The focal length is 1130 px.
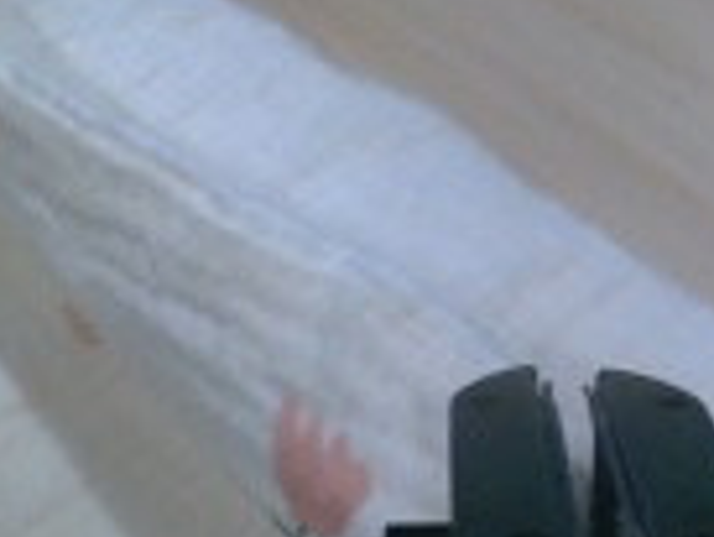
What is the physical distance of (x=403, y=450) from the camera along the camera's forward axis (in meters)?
0.143

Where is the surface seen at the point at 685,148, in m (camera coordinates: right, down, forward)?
(0.075, -0.027, 0.257)

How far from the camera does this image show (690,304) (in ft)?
0.727

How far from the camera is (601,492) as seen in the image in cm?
9.2

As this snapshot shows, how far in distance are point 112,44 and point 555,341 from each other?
16.3cm

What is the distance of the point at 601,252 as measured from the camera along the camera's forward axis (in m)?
0.237

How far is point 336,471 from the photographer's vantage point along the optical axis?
0.148 m

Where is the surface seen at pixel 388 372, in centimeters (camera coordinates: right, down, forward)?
(0.4, 1.4, 15.2)

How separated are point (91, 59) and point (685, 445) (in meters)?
0.257

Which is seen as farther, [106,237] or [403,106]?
[403,106]

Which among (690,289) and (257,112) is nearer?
(690,289)

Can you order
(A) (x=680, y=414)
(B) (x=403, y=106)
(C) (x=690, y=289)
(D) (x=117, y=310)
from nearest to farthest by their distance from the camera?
1. (A) (x=680, y=414)
2. (D) (x=117, y=310)
3. (C) (x=690, y=289)
4. (B) (x=403, y=106)

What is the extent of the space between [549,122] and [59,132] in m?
0.121

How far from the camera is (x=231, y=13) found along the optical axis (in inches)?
12.92

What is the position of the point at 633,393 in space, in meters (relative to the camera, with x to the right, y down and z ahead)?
(0.026, 0.012, 0.103)

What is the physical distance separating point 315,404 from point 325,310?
0.049ft

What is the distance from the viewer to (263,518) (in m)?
0.207

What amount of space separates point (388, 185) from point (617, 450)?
17.4 cm

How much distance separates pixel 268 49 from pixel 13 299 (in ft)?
0.315

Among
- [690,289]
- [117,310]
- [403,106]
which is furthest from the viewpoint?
[403,106]

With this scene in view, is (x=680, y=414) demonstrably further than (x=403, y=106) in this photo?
No

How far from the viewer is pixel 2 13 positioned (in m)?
0.342

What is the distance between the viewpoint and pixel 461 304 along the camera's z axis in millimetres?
230
